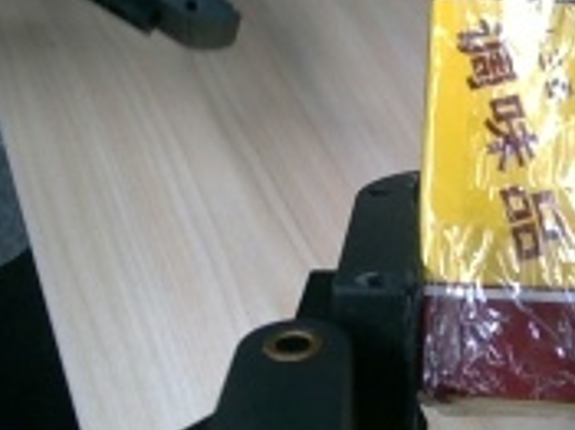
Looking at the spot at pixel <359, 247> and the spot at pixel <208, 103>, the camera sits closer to the spot at pixel <359, 247>.
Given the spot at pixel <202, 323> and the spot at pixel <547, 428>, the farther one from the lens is the spot at pixel <202, 323>.
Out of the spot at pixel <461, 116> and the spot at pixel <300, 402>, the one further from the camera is the spot at pixel <461, 116>.
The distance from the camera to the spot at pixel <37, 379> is 14.2 inches.
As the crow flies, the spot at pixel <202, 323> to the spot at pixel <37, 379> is 6.3 inches.
